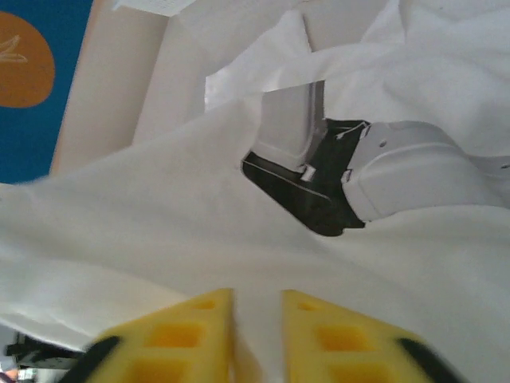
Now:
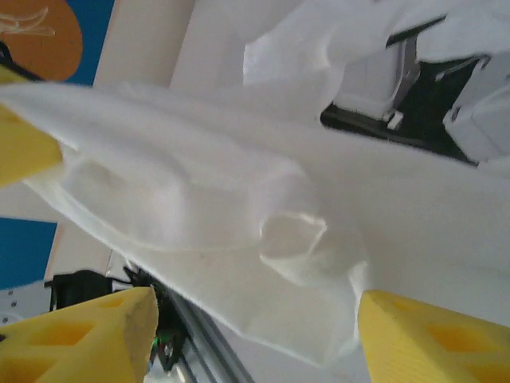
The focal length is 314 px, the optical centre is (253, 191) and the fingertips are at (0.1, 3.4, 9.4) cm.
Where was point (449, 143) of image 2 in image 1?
[344, 202]
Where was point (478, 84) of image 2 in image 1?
[363, 149]
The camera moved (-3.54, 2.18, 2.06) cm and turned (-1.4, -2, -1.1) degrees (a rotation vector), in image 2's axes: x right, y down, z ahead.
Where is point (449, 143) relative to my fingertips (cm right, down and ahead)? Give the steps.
Match in image 1: (344, 202)
Lens distortion: small
Corrected for the turn = (344, 202) rotated by (1.4, 2, 1.1) degrees = (356, 196)
Disparity in x = 356 - 449 = -93 px
Pixels from centre = 356 - 253 = 103 px
Depth = (focal length × move right - pixels from centre × move ahead) / disparity = (314 × (-3.54) - 103 × 2.06) / (-93) = (-1111.56 - 212.18) / (-93) = -1323.74 / (-93) = 14.2 cm
Right of the camera = (x - centre x) × depth / focal length = (449 - 253) × 14.2 / 314 = 8.9 cm
Down from the camera = (y - centre y) × depth / focal length = (143 - 191) × 14.2 / 314 = -2.2 cm
Offset = (right, down, depth) - fingertips = (8.9, -2.2, 14.2) - (0.1, 3.4, 9.4) = (8.8, -5.6, 4.8) cm
If I closed now, would that point be between the fingertips? no
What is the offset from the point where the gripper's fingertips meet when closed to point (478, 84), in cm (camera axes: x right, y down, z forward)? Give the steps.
Match in image 1: (363, 149)
Lens distortion: small
Corrected for the turn = (363, 149) rotated by (1.4, 2, 1.1) degrees = (377, 143)
Disparity in x = 377 - 478 = -101 px
Pixels from centre = 377 - 253 = 124 px
Depth = (focal length × move right - pixels from centre × move ahead) / disparity = (314 × (-3.54) - 124 × 2.06) / (-101) = (-1111.56 - 255.44) / (-101) = -1367 / (-101) = 13.5 cm
Right of the camera = (x - centre x) × depth / focal length = (478 - 253) × 13.5 / 314 = 9.7 cm
Down from the camera = (y - centre y) × depth / focal length = (84 - 191) × 13.5 / 314 = -4.6 cm
Offset = (right, down, depth) - fingertips = (9.7, -4.6, 13.5) - (0.1, 3.4, 9.4) = (9.6, -8.0, 4.1) cm
If I closed now, would that point be between the fingertips? no
